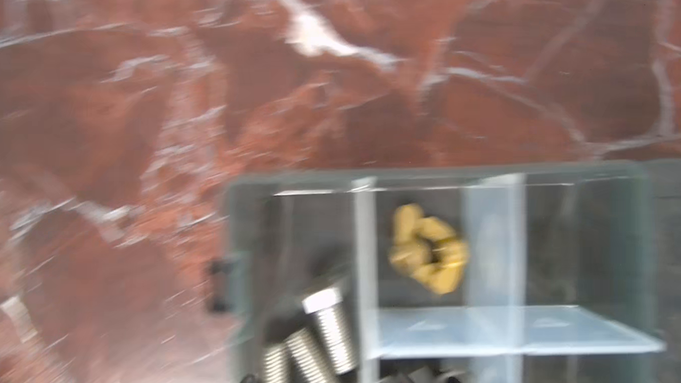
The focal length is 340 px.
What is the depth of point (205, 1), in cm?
20.7
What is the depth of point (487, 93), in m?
0.204
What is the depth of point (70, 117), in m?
0.210
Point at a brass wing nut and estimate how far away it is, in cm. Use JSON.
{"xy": [426, 253], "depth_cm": 19.6}
